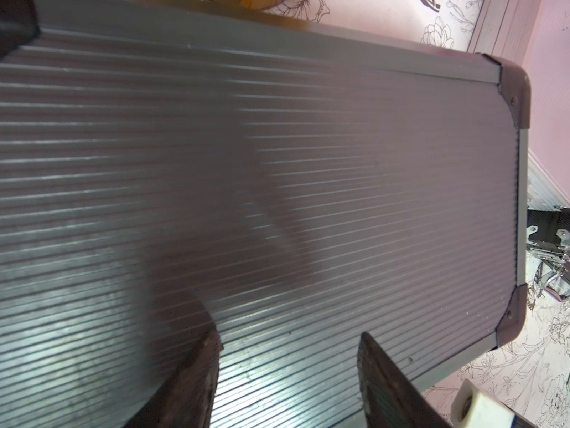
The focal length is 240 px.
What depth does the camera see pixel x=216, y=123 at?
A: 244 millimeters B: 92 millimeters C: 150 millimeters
B
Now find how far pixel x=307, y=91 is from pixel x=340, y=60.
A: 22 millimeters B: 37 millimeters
A
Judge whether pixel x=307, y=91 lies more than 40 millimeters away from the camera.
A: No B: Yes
B
